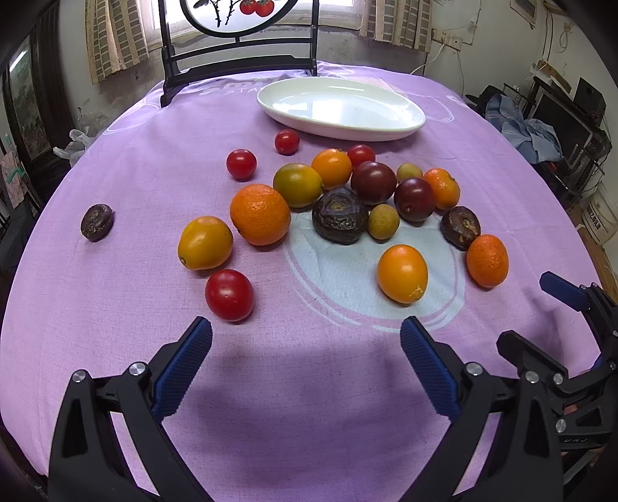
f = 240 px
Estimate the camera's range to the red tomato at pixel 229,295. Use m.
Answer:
About 0.130 m
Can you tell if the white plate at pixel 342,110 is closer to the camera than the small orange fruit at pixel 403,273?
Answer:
No
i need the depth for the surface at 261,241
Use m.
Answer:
About 0.165 m
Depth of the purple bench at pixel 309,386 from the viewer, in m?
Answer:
About 0.124 m
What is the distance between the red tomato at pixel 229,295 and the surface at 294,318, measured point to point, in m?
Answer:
About 0.045 m
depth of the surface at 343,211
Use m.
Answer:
About 0.176 m
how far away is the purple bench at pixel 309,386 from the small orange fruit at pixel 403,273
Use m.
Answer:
About 0.089 m
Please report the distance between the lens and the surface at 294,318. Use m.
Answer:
About 0.149 m
